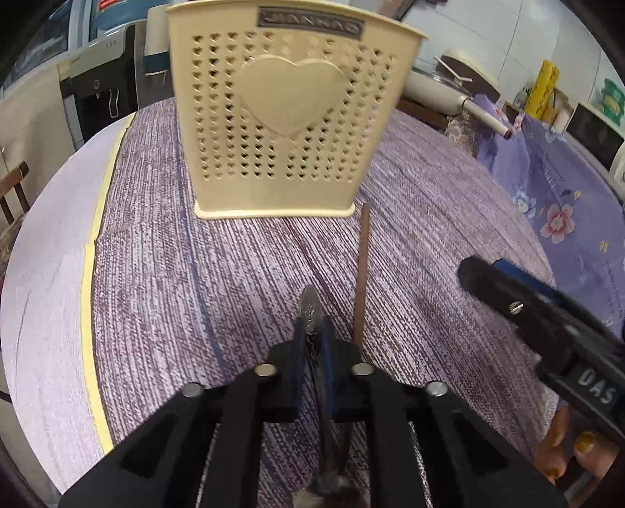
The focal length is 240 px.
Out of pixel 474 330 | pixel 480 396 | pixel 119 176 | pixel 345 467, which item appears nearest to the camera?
pixel 345 467

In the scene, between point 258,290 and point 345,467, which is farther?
point 258,290

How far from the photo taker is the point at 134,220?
15.8cm

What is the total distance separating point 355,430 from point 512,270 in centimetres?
11.3

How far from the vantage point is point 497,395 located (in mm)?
119

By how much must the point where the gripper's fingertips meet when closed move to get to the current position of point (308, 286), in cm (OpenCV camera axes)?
(-0.3, -2.0, 2.0)

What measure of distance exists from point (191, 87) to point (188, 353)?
0.145 m

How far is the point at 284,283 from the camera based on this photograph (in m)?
0.151

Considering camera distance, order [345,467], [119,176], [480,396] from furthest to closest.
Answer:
1. [119,176]
2. [480,396]
3. [345,467]

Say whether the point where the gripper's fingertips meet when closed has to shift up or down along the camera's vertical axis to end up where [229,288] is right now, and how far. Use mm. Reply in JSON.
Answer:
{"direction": "up", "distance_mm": 18}

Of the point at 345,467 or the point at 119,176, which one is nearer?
the point at 345,467

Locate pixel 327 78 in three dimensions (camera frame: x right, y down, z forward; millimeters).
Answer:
(8, -98, 100)

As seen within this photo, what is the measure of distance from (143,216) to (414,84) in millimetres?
784

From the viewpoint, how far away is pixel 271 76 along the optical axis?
95mm

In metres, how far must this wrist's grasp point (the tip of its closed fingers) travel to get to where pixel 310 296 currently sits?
0.019

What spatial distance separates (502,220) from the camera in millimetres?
263

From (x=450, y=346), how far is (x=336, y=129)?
6.41 inches

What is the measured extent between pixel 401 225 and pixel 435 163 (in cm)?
19.3

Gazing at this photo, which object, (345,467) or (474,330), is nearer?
(345,467)

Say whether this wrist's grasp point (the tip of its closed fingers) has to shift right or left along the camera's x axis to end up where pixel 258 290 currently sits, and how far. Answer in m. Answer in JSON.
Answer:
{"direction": "left", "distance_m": 0.034}

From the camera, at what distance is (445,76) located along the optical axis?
528 millimetres

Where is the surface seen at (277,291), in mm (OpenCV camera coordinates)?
(-22, 18, 147)

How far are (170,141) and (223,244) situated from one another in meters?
0.201

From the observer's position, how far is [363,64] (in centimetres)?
9.4

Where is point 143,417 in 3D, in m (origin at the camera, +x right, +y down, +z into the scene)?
(-0.092, 0.084, 0.083)

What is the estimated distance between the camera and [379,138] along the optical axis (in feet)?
0.462

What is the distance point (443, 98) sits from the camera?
0.528m
